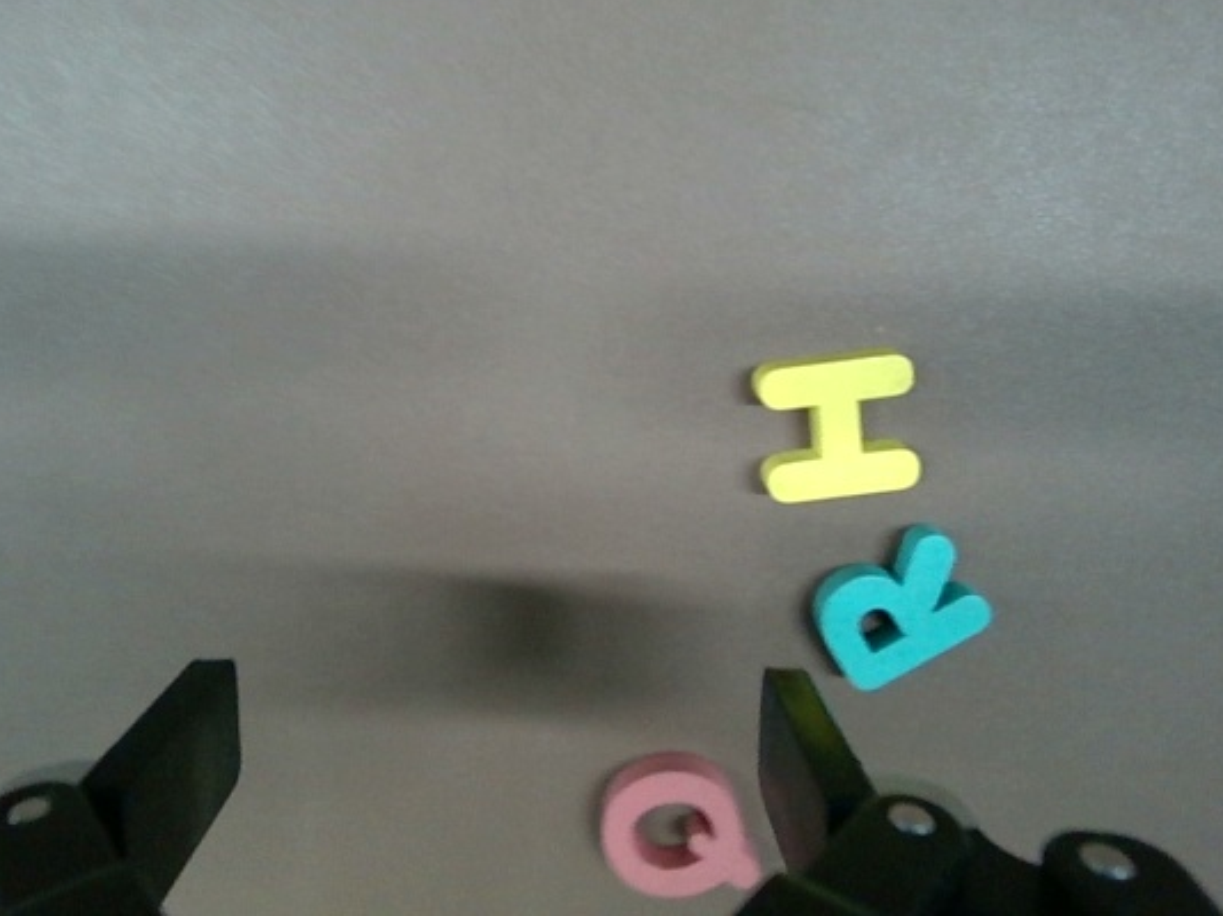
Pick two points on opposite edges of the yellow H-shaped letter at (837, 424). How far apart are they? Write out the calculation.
Real size ≈ 2.9 cm
Edges: (830, 359), (845, 496)
Size in the image = √((845 − 830)² + (496 − 359)²) = 138 px
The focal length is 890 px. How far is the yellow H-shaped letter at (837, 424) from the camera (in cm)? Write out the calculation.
Depth = focal length × real size ÷ size in the image = 890 × 2.9 ÷ 138 = 18.7 cm
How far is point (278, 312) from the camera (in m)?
0.194
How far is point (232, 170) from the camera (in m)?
0.189
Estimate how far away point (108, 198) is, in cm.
19.1
